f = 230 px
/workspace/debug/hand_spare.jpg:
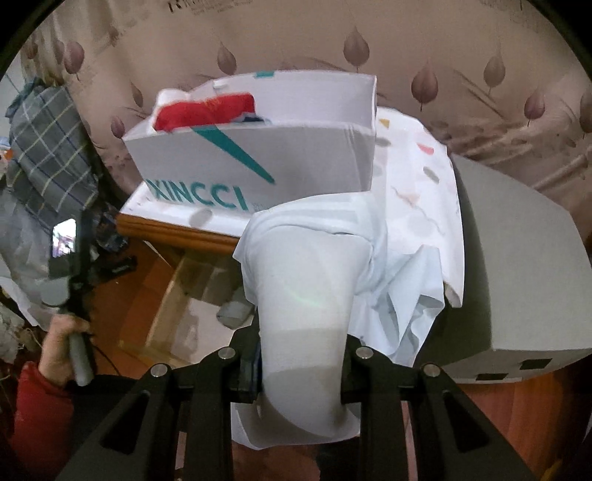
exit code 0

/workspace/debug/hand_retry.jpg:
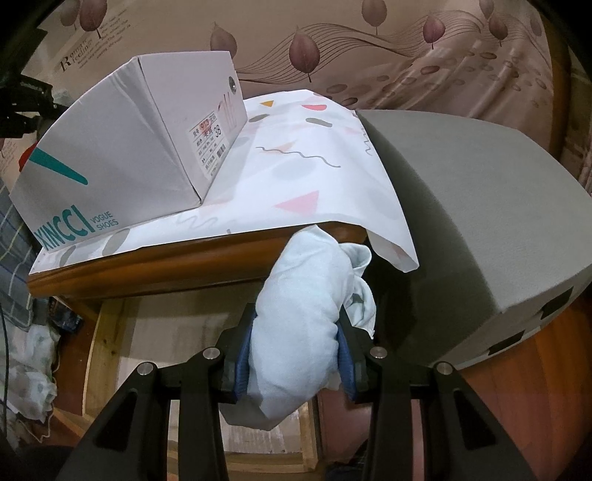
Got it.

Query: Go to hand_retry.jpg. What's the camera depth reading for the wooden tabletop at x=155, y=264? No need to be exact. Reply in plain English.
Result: 5 inches.
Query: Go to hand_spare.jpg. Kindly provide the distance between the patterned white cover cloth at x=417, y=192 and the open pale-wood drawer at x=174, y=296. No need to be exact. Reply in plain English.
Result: roughly 18 inches
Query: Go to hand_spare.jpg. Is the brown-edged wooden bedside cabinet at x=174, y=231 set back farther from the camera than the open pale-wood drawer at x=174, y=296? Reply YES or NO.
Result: NO
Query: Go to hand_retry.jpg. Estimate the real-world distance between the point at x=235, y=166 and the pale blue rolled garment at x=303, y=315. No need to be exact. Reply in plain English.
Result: Close to 6 inches.
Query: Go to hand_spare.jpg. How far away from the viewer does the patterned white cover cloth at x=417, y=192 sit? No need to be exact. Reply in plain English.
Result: Roughly 10 inches from the viewpoint.
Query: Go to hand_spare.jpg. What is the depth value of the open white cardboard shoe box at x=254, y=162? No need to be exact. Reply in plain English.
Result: 7 inches from the camera.
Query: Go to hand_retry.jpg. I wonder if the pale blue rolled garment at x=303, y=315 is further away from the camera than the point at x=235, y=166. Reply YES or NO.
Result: NO
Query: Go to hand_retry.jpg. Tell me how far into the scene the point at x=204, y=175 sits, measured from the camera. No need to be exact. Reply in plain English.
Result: Around 6 inches.
